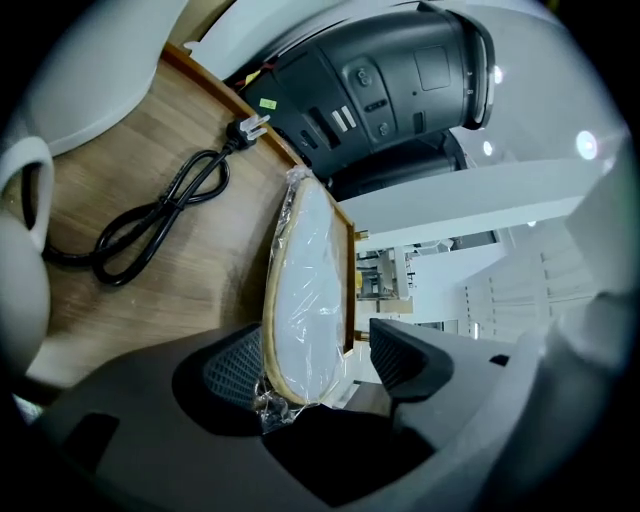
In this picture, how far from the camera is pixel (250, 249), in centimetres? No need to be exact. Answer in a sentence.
The distance from the camera to pixel (250, 249) is 14 centimetres.

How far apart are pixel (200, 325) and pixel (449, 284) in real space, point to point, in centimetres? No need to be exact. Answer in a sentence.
The distance separating pixel (200, 325) and pixel (449, 284) is roughly 528 centimetres.

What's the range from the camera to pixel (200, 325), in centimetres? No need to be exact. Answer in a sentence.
Along the camera's viewing axis, pixel (200, 325) is 9 centimetres out.

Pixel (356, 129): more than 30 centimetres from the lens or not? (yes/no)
yes

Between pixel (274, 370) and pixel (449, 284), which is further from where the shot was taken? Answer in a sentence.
Of the pair pixel (449, 284) and pixel (274, 370), the one farther out is pixel (449, 284).

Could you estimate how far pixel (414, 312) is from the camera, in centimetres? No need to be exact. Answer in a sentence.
From the lens, pixel (414, 312) is about 395 centimetres away.

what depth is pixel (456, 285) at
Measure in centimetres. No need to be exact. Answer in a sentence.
Pixel (456, 285) is at a depth of 341 centimetres.

